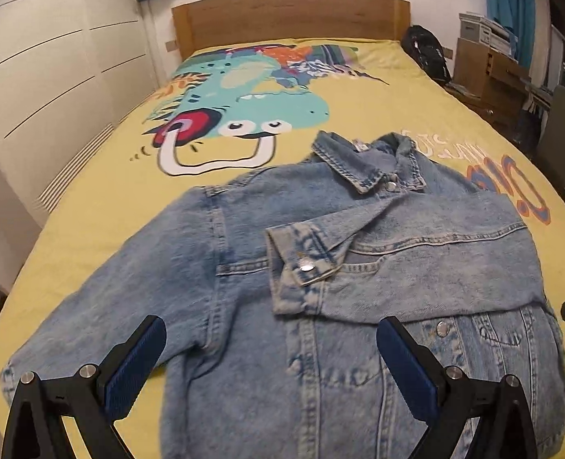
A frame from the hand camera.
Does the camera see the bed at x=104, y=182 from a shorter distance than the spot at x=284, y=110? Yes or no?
Yes.
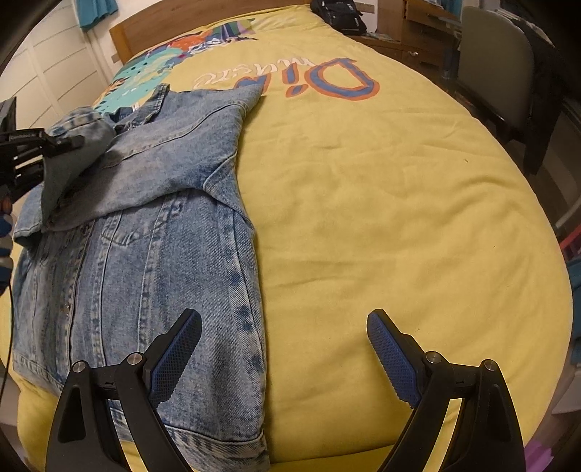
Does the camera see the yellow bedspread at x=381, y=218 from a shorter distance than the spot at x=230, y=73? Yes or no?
Yes.
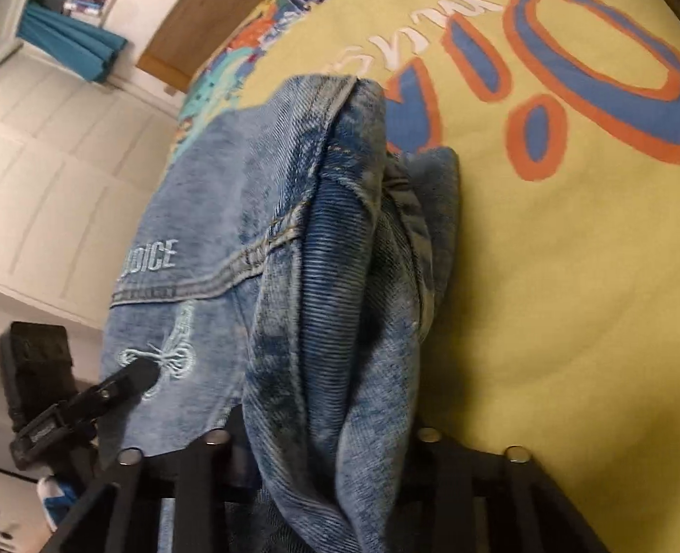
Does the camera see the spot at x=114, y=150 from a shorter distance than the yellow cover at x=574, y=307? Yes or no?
No.
